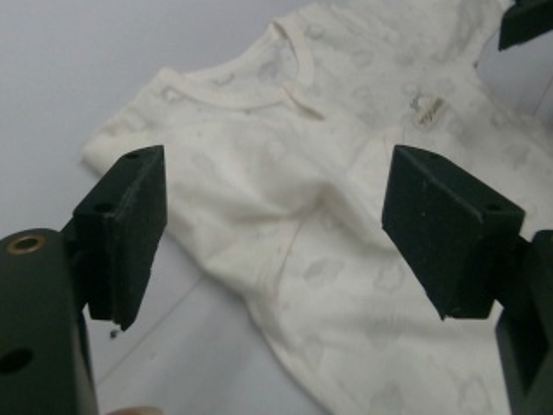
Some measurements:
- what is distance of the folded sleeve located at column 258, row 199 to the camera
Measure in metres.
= 0.193
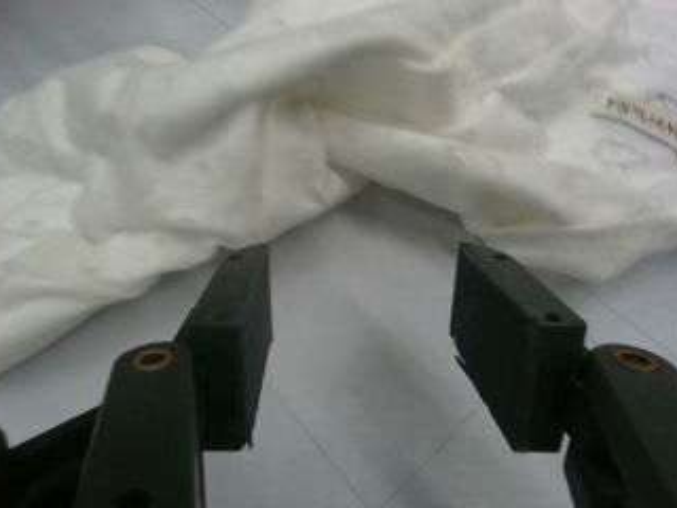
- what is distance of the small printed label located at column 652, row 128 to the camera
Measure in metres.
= 0.180
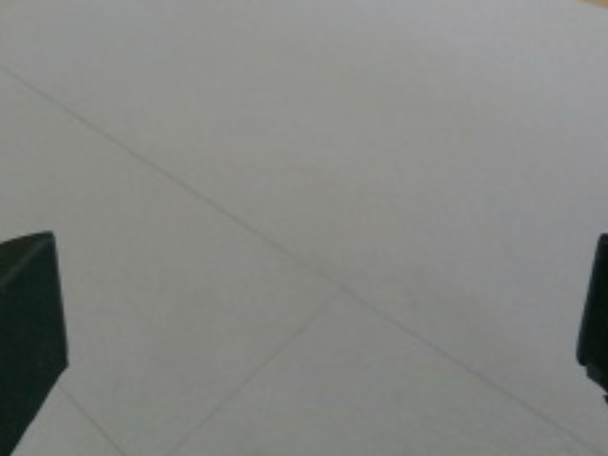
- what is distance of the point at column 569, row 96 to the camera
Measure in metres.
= 0.308
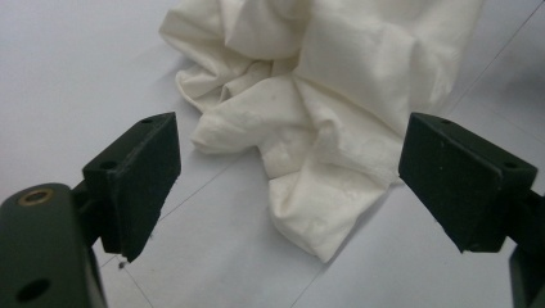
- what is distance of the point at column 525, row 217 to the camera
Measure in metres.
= 0.065
